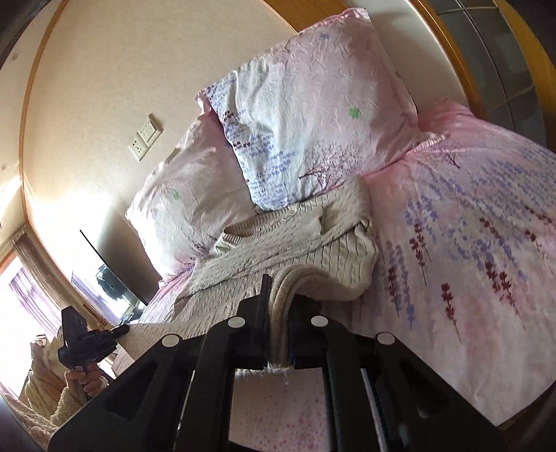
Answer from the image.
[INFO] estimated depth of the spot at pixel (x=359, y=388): 46 mm
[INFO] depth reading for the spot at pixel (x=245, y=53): 420 mm
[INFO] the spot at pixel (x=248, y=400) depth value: 171 mm
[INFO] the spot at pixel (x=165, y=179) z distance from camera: 541 mm
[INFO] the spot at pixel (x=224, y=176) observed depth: 515 mm
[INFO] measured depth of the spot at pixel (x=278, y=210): 532 mm
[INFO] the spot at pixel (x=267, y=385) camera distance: 178 mm
